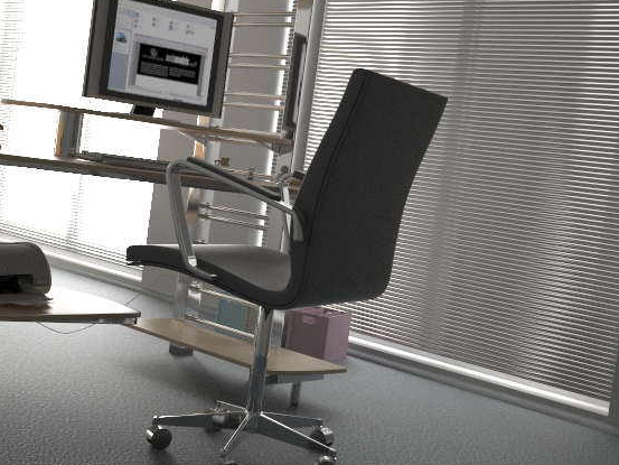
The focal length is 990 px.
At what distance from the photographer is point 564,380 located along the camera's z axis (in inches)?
149

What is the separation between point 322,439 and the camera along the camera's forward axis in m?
2.85

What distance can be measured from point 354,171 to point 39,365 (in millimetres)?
1583

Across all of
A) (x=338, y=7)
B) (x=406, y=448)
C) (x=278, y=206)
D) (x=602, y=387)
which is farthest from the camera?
(x=338, y=7)

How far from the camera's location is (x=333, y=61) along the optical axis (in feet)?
15.4

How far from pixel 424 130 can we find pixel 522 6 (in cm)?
159

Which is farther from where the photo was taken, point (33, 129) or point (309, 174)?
point (33, 129)

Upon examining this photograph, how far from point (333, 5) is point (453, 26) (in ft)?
2.39

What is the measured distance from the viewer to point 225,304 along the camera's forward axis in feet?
14.8

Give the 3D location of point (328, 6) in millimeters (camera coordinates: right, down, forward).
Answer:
(91, -1077, 4722)

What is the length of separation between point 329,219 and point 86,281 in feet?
11.4

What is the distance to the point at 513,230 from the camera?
3.98 metres

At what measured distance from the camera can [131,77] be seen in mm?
3370

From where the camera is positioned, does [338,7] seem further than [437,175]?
Yes

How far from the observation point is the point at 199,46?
3.50m

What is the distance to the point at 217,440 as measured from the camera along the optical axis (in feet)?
9.28

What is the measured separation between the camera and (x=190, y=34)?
3.47m

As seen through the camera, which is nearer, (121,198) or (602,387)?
(602,387)

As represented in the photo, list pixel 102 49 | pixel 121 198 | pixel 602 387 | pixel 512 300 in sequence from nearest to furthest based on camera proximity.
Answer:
pixel 102 49, pixel 602 387, pixel 512 300, pixel 121 198

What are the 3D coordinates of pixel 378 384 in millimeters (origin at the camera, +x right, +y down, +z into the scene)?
(271, 594, 3869)

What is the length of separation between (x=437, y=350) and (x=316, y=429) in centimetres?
144

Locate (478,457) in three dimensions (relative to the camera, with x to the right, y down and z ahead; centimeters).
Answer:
(51, 68, 300)

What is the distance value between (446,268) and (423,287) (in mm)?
144
